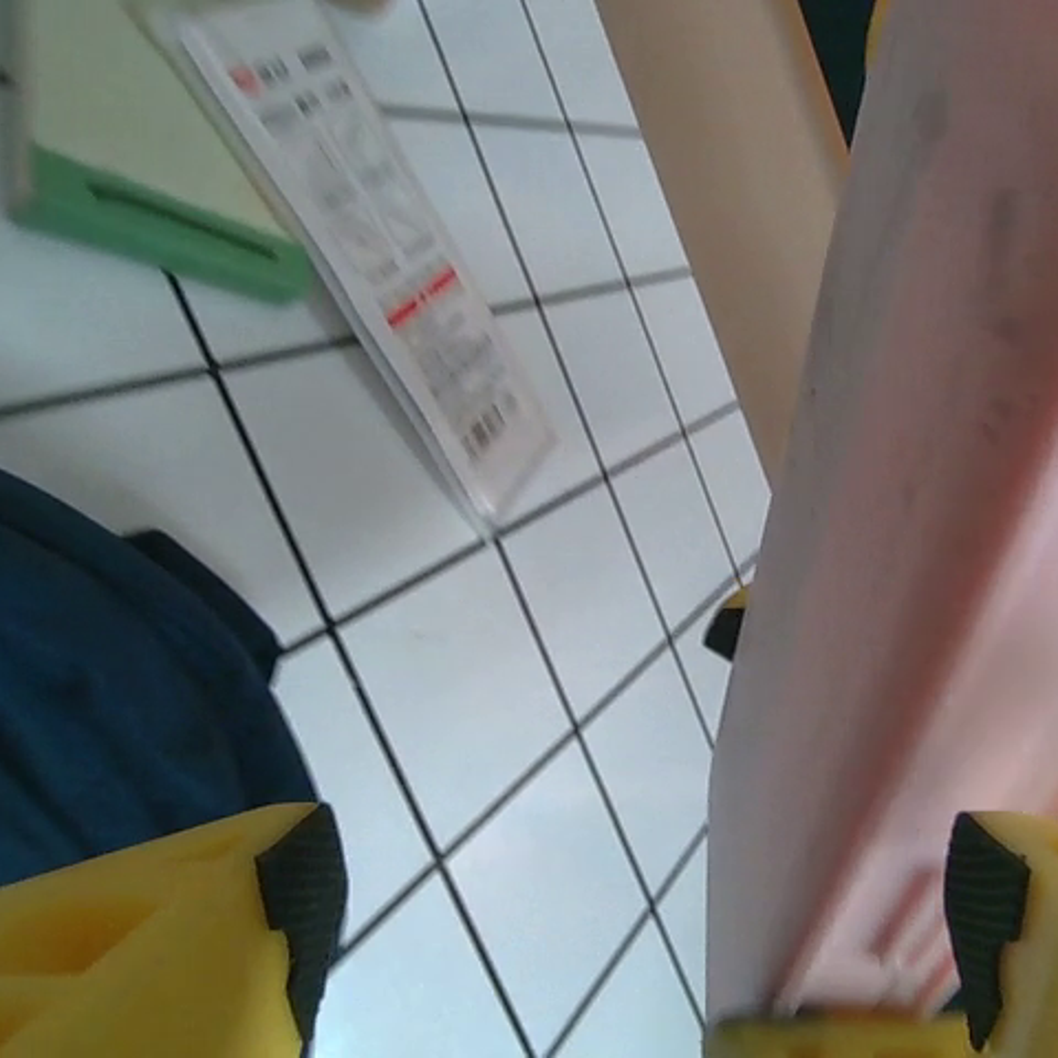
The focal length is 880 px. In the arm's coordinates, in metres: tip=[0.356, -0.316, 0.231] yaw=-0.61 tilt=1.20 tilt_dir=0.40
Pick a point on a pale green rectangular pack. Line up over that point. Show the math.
Pale green rectangular pack: at (128, 166)
Going straight down, the gripper lands: left of the picture
Error right in the picture ~ -0.017 m, ignoring height (the point only appears right of the landing spot because of the viewpoint)
Error up in the picture ~ 0.215 m
Picture right, in the arm's axes = (cos(yaw), sin(yaw)) = (cos(-0.61), sin(-0.61)) = (0.820, -0.573)
Picture up, in the arm's axes = (-sin(yaw), cos(yaw)) = (0.573, 0.820)
Move = error right * picture right + error up * picture up = -0.017 * (0.820, -0.573) + 0.215 * (0.573, 0.820) = (0.109, 0.186) m
Goal = tip + move = (0.356, -0.316) + (0.109, 0.186) = (0.465, -0.130) m
Distance to move = sqrt(0.109**2 + 0.186**2) = 0.216 m
Lined up to begin with (within 0.02 m)? 0.216 >= 0.02, so no
